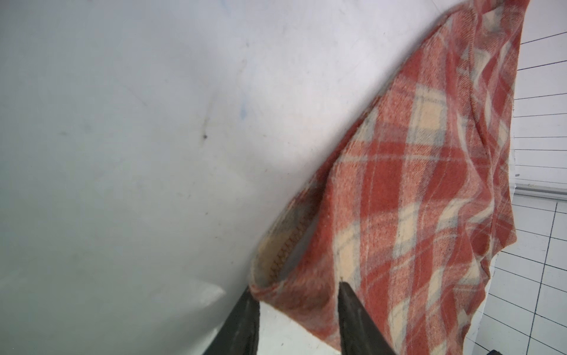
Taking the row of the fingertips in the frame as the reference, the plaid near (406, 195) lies above it.
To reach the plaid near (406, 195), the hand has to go right.
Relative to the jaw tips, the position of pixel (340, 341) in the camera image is lower.
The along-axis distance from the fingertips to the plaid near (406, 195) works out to 81 millimetres.
